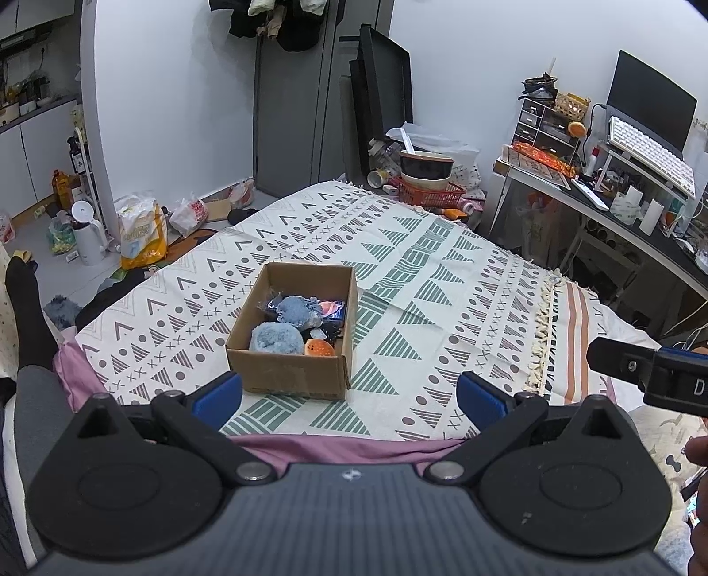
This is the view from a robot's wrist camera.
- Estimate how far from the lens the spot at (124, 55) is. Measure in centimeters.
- about 82.1 centimeters
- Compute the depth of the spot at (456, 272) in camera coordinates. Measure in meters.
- about 0.700 meters
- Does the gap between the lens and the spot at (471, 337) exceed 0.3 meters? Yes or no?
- yes
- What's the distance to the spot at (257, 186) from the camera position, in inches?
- about 74.7 inches
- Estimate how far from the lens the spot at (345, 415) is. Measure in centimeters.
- about 42.9 centimeters
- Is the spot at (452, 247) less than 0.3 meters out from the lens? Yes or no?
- no
